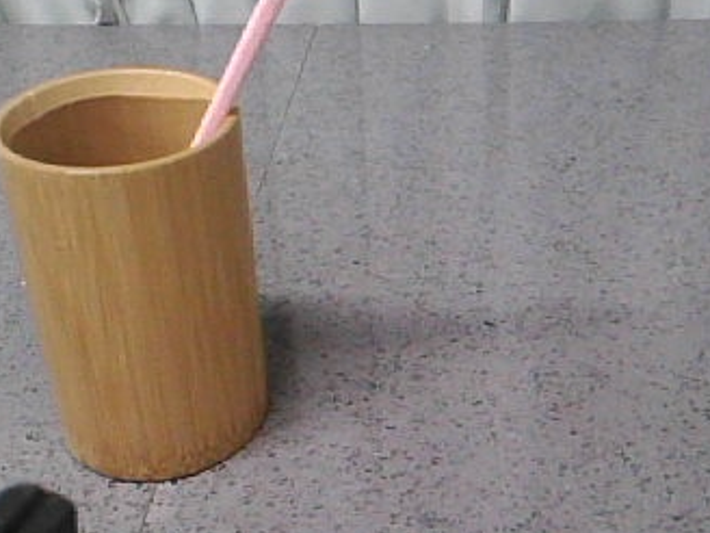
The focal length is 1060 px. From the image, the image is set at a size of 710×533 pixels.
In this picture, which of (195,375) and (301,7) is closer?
(195,375)

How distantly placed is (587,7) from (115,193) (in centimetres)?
51.9

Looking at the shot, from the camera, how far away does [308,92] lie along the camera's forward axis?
0.684m

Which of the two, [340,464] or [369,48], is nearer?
[340,464]

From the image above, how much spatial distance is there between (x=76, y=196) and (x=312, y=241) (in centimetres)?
21.3

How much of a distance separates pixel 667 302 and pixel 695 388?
60 mm

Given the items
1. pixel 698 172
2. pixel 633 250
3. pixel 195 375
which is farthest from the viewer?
pixel 698 172

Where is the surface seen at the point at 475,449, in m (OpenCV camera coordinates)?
(0.046, 0.069, 0.403)

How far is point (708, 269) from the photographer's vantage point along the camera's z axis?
49.5 cm

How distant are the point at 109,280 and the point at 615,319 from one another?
22.9 centimetres

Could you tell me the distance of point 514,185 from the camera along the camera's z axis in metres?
0.570

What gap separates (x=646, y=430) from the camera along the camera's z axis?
40.7 cm

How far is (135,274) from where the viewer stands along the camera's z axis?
34.8 centimetres

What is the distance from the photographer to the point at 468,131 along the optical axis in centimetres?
62.7

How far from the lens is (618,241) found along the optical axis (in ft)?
1.701

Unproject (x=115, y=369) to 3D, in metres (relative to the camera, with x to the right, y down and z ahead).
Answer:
(-0.082, 0.035, 0.369)

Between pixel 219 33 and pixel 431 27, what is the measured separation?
0.502ft

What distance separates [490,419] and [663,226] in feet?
0.554

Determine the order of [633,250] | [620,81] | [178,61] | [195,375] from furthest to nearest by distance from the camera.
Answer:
[178,61]
[620,81]
[633,250]
[195,375]

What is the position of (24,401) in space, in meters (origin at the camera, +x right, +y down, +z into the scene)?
(-0.135, 0.055, 0.441)

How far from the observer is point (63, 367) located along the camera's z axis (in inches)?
14.88

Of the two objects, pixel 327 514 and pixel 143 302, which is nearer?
pixel 143 302

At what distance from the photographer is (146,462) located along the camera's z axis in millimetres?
392
